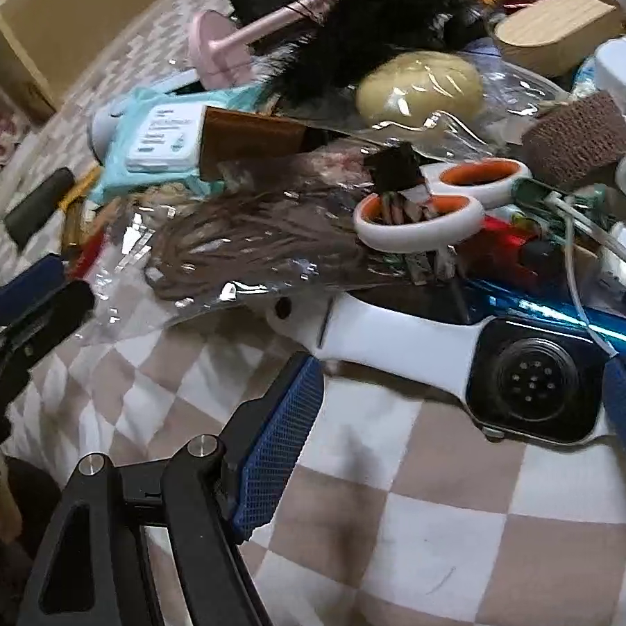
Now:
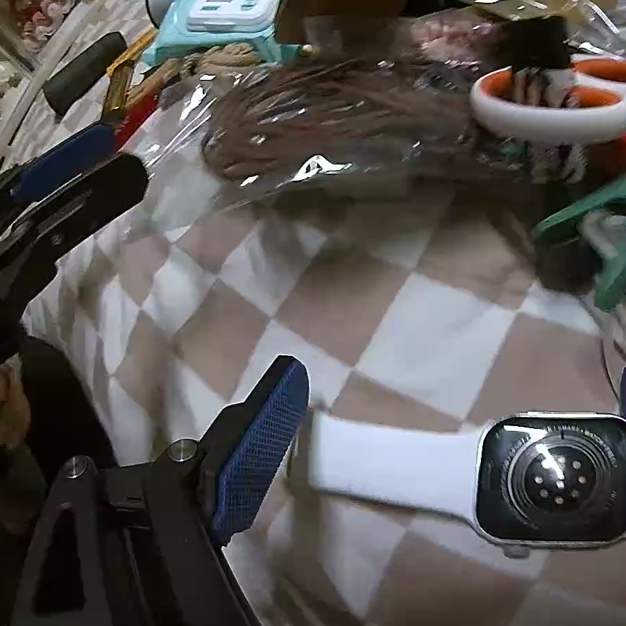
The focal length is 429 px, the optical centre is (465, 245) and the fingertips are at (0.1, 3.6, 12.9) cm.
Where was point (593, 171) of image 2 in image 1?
[471, 264]
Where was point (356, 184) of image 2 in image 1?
[271, 302]
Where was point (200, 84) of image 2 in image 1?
[139, 216]
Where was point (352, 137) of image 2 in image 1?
[266, 262]
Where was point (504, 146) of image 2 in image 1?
[387, 258]
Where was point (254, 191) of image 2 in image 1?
[189, 311]
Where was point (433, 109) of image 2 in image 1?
[329, 232]
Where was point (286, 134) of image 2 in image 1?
[213, 262]
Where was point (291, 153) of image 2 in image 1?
[218, 278]
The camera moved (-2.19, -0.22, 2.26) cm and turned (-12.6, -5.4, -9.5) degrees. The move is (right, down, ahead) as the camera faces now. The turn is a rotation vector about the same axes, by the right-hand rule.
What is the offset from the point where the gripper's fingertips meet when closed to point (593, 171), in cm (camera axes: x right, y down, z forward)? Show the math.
Match in image 1: (471, 264)
Lens distortion: too large to triangulate
Depth by eye ≈ 12.8 cm
Right of the camera ≈ 4.0 cm
Down from the camera ≈ -2.3 cm
From the fingertips = (right, down, depth) - fingertips = (4.0, -2.3, 12.8) - (0.1, 3.6, 12.9) = (3.9, -5.9, -0.1) cm
Between the fingers? no
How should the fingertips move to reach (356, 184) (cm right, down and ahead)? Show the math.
Match in image 1: (271, 302)
Lens distortion: too large to triangulate
Depth by eye ≈ 15.2 cm
Right of the camera = (x - centre x) × depth / focal length = (356 - 465) × 15.2 / 429 = -3.9 cm
Down from the camera = (y - centre y) × depth / focal length = (184 - 245) × 15.2 / 429 = -2.2 cm
From the fingertips = (right, down, depth) - fingertips = (-3.9, -2.2, 15.2) - (0.1, 3.6, 12.9) = (-4.0, -5.8, 2.3) cm
Between the fingers? no
